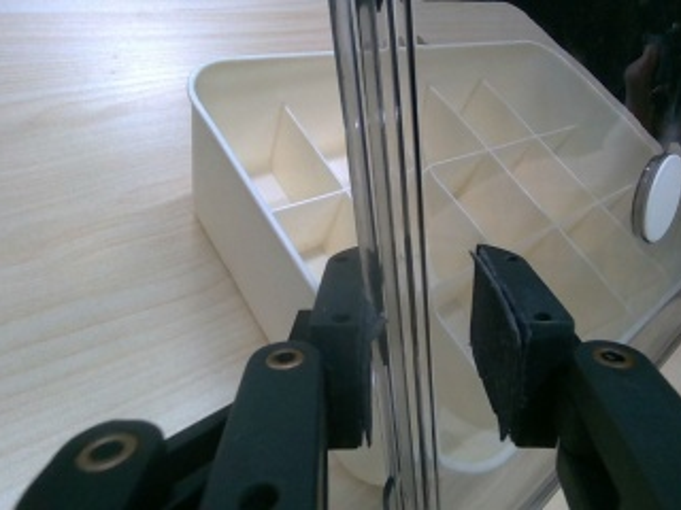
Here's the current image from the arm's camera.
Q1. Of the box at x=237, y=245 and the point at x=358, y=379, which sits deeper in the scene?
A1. the box at x=237, y=245

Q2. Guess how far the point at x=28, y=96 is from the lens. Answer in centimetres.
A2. 26.3cm

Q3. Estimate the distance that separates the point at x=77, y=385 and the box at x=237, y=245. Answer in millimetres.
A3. 83mm

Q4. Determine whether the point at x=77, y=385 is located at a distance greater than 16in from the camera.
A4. nope

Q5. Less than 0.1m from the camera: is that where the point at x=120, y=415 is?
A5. nope

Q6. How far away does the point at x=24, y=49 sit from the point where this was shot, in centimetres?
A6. 28.1cm

